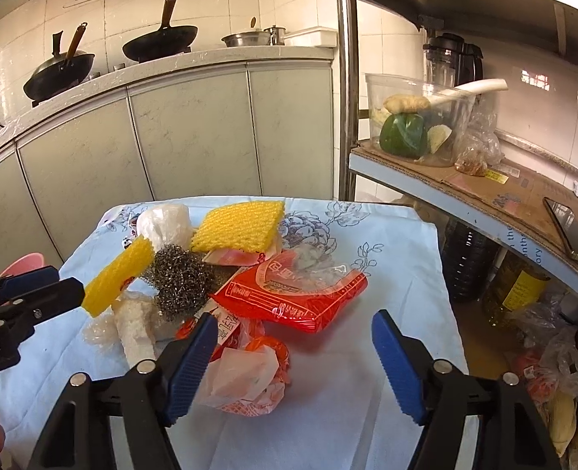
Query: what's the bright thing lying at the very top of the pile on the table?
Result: a yellow sponge or cloth
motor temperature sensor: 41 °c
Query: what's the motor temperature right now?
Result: 41 °c
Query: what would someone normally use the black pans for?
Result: cooking or frying food
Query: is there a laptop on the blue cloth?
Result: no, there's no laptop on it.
Query: Say whether the spot at pixel (382, 69) is located less than 40 centimeters from the camera that shot this. (yes/no)
Result: no
